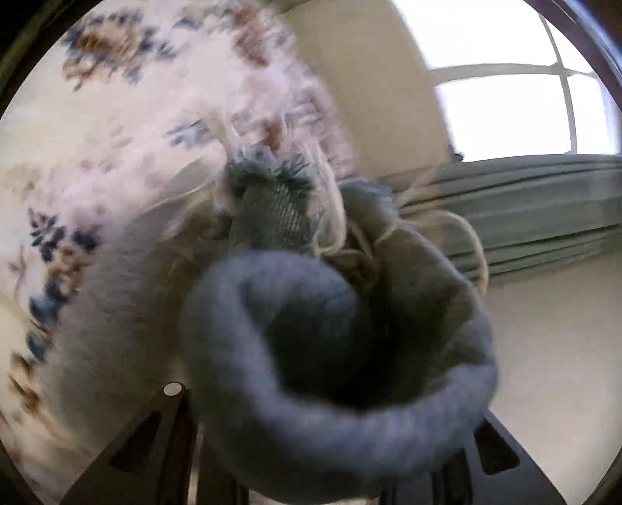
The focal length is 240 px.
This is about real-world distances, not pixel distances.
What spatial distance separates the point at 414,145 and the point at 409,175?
186 millimetres

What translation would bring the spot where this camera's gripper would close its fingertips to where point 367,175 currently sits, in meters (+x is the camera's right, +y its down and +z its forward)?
(0.347, -0.573, 1.212)

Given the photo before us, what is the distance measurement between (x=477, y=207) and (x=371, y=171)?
72.3 centimetres

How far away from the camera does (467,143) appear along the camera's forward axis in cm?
102.2

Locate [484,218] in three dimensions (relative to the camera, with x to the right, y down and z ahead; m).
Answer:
(1.124, -0.297, 1.225)

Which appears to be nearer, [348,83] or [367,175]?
[348,83]

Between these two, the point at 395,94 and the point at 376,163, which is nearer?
the point at 395,94

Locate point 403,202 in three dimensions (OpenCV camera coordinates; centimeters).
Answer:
(56.2, -37.4, 133.5)

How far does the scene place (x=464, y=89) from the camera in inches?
33.18

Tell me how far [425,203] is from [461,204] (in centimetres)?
24.7

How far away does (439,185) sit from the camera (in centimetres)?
120.1

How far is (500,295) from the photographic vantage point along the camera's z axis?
1.33 metres

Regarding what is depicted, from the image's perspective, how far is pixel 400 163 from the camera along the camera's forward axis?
4.060 ft

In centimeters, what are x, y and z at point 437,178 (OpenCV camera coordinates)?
(74.1, -50.4, 118.5)

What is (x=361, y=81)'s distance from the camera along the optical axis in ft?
3.30

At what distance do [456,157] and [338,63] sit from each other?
0.85 meters

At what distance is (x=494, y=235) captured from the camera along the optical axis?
4.105 feet

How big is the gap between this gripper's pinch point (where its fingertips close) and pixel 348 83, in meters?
1.39

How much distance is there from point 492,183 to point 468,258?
1.777 feet

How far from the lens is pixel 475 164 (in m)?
1.04

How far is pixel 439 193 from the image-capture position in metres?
1.23

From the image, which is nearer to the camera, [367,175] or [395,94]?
[395,94]

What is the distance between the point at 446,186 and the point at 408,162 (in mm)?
264
